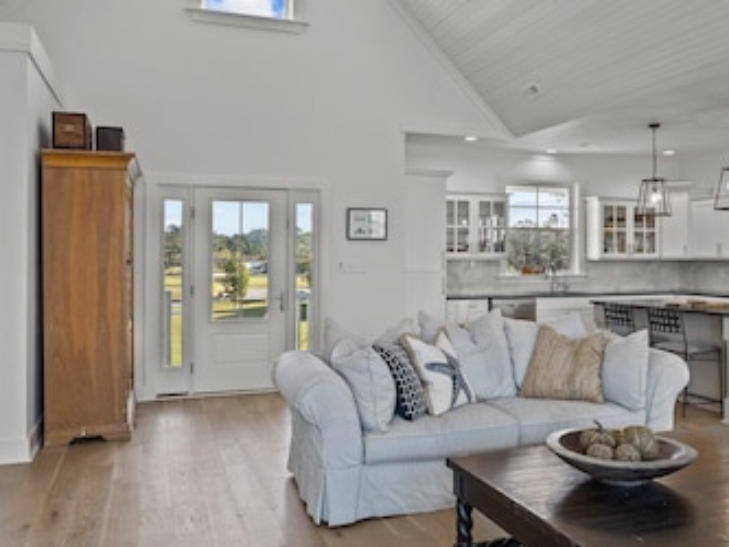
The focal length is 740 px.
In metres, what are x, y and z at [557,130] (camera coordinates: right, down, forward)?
(2.01, -1.50, 7.55)

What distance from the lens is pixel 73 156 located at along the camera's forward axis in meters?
5.11

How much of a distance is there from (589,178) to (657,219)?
1064mm

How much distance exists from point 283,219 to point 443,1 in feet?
8.34

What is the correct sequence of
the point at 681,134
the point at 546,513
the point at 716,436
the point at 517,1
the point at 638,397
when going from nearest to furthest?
the point at 546,513, the point at 716,436, the point at 638,397, the point at 517,1, the point at 681,134

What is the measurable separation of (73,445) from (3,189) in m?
1.73

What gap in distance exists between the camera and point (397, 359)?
3.91m

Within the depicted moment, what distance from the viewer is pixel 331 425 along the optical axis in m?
3.54

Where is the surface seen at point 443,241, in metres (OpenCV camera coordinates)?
(0.85, -0.34, 7.83)

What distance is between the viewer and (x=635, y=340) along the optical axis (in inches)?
162

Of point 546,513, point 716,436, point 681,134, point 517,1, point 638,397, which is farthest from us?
point 681,134

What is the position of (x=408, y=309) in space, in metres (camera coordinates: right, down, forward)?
(0.47, 0.37, 7.69)

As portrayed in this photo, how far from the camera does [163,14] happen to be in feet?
22.4

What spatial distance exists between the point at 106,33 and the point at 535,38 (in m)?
3.74

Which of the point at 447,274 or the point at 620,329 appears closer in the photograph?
the point at 620,329

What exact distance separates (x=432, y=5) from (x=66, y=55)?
3.29 metres

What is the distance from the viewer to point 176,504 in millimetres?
3964

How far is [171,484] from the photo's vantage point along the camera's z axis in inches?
169

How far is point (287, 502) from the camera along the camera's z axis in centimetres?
394

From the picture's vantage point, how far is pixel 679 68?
17.8 feet

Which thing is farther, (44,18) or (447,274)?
(447,274)

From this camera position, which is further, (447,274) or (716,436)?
(447,274)

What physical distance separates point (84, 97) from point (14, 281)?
244 centimetres
